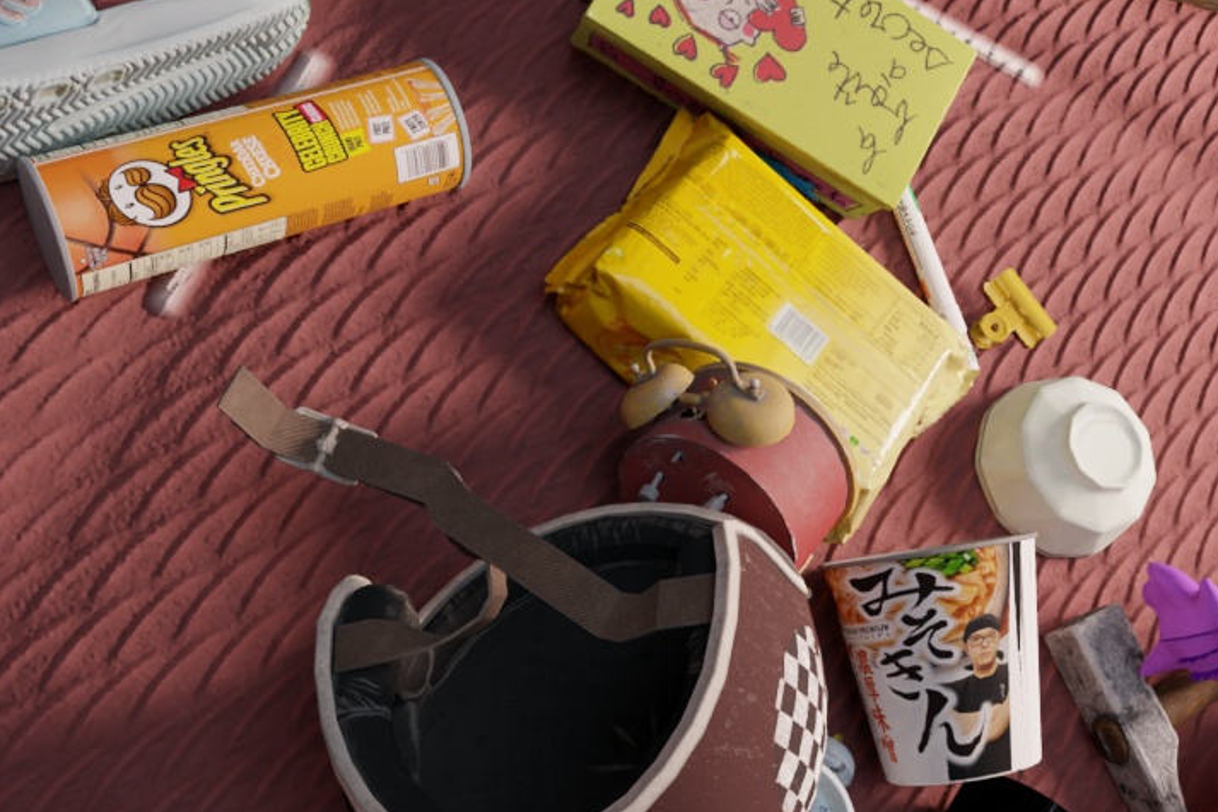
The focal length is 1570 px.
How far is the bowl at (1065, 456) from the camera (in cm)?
97.9
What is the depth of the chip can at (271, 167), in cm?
82.9
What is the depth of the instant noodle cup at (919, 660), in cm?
87.0
